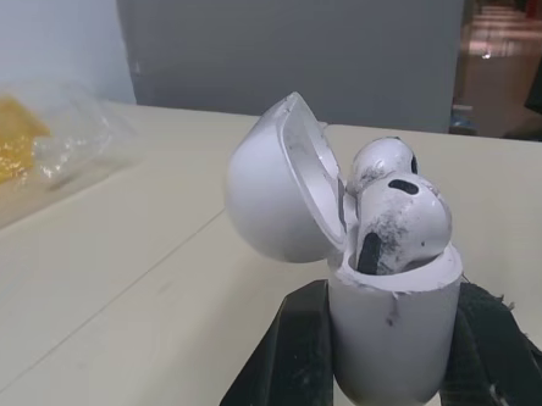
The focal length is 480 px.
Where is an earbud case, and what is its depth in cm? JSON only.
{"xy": [289, 206], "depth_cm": 6.8}
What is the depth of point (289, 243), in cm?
7.2
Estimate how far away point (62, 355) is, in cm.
26.1
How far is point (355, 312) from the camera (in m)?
0.069
